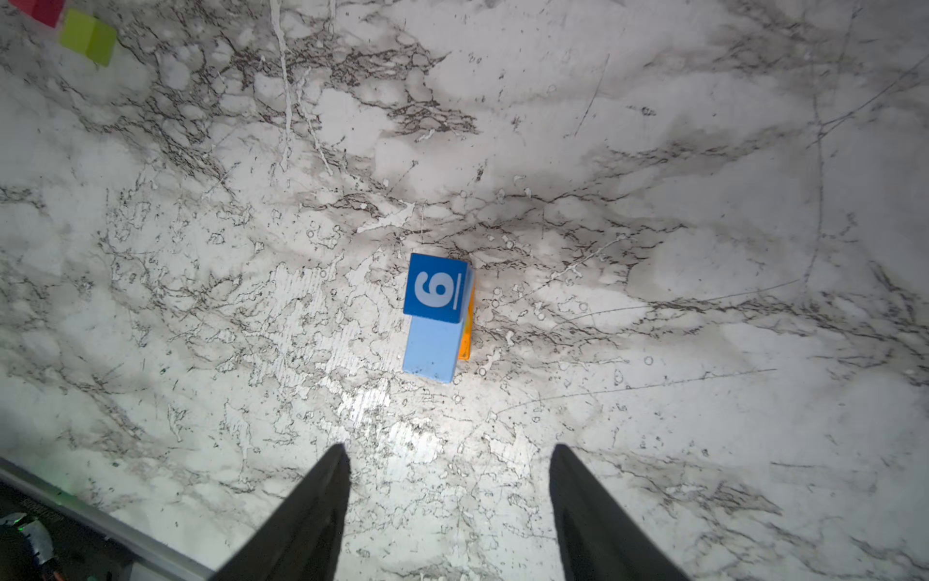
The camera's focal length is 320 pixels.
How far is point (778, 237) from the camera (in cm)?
20.4
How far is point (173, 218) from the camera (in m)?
0.272
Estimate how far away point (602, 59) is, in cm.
21.8
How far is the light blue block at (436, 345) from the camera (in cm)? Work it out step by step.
Actual span ≈ 2.9 cm
Edges: (408, 339), (459, 351)
Apparent span = sqrt((459 - 408)^2 + (351 - 339)^2) = 52 px
Depth = focal length * actual span / apparent span = 320 * 2.9 / 52 = 17.8 cm
